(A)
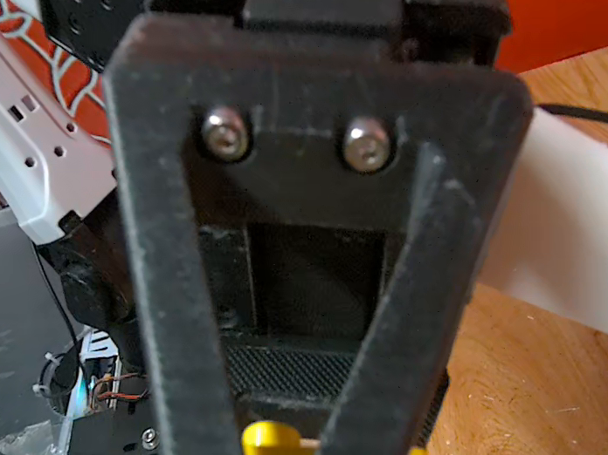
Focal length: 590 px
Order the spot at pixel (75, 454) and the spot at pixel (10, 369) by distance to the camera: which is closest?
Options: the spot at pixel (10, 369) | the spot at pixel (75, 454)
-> the spot at pixel (75, 454)
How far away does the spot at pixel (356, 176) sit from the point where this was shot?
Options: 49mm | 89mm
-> 89mm
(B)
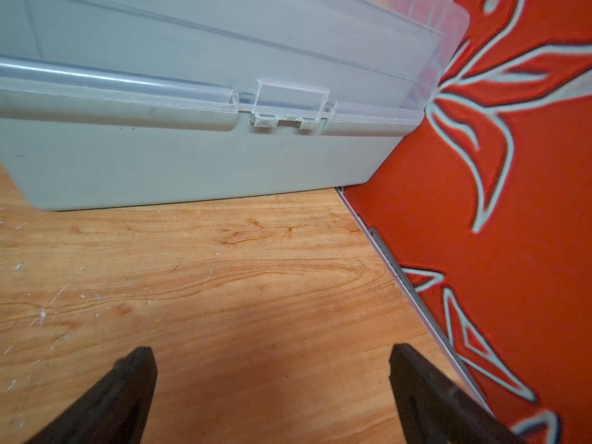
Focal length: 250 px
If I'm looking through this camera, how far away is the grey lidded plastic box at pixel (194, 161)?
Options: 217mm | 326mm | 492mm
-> 217mm
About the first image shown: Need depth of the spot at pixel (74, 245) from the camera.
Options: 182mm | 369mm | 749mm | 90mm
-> 369mm
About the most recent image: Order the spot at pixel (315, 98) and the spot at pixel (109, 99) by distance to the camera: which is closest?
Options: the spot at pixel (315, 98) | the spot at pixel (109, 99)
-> the spot at pixel (109, 99)
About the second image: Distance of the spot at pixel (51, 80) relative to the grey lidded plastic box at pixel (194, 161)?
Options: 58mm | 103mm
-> 103mm
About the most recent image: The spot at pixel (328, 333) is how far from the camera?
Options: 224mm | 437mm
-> 224mm
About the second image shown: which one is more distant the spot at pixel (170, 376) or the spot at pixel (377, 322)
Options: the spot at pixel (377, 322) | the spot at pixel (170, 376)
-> the spot at pixel (377, 322)
